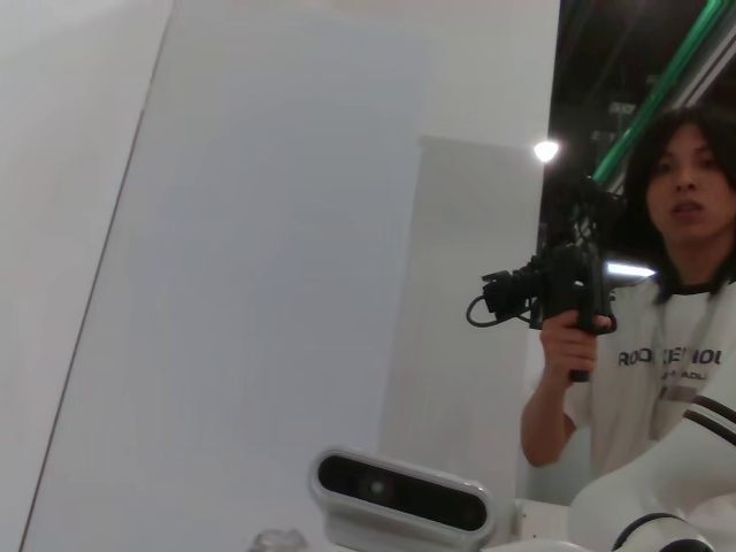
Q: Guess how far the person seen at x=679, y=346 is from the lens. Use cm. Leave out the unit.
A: 108.9
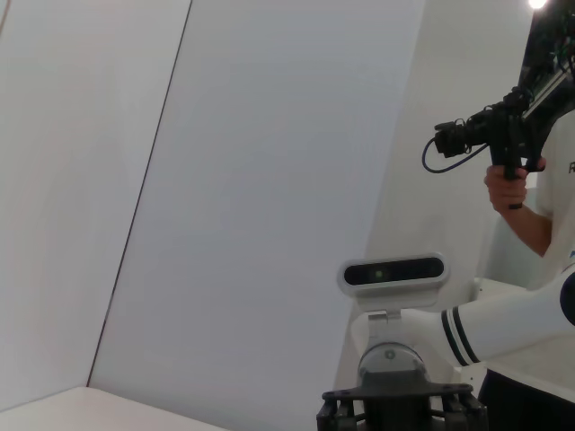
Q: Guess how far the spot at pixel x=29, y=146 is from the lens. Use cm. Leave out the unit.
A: 62.5
